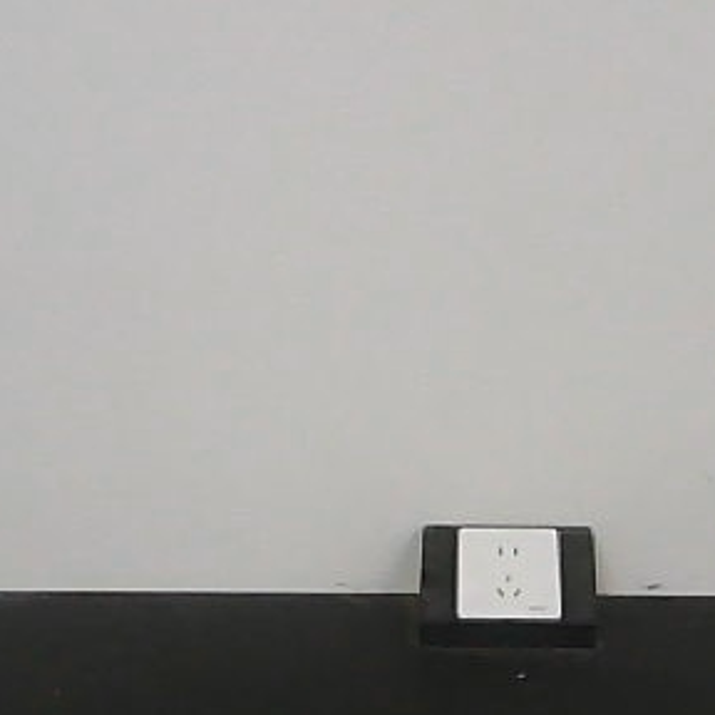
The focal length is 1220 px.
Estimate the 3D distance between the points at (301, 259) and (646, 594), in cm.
41.1
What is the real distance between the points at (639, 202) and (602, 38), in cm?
12.1
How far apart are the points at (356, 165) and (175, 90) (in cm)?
14.4
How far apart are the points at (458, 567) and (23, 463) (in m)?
0.379
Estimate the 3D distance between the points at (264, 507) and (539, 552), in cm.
23.9
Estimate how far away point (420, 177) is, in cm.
93.1
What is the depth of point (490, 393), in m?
1.003
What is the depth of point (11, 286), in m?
0.974
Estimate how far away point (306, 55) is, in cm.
89.6
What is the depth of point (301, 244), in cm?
95.2
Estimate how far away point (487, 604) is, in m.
0.996
